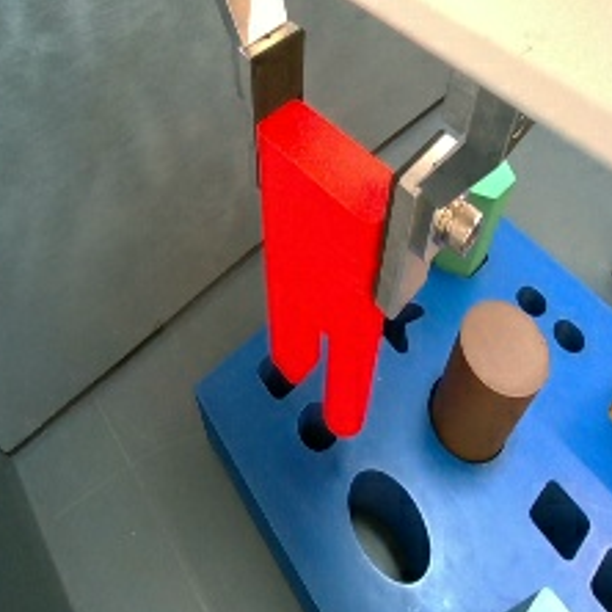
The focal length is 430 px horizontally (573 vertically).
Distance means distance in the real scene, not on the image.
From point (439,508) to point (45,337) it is 0.25m.
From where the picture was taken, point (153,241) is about 0.31m away.
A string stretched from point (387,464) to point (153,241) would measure 0.20m.
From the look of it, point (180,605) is 0.23m from the camera.
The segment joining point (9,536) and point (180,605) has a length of 0.09m.
